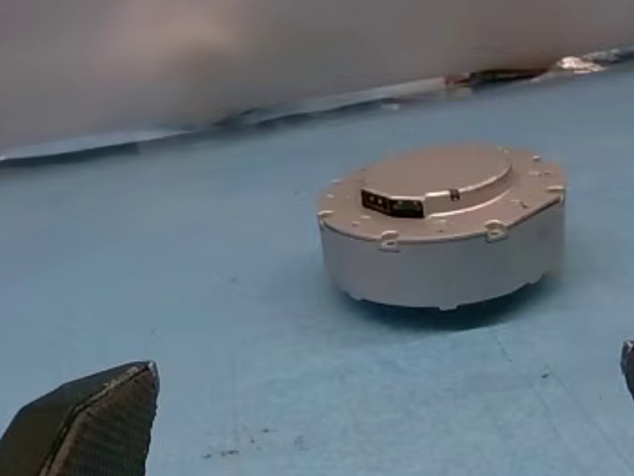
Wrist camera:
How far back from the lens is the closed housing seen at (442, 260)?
That's 0.254 metres.
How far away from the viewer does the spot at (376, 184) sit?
0.277 metres.
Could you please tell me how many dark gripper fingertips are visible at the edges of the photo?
Two dark gripper fingertips are visible.
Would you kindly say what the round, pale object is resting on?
On a flat blue surface
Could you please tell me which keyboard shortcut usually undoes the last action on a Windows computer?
Ctrl + Z
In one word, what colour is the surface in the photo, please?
Blue
